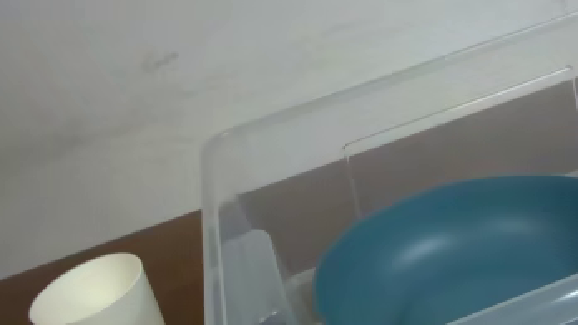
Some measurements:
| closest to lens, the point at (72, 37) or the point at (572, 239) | The point at (572, 239) |
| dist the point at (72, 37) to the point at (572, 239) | 486 millimetres |
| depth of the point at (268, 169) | 402 millimetres |
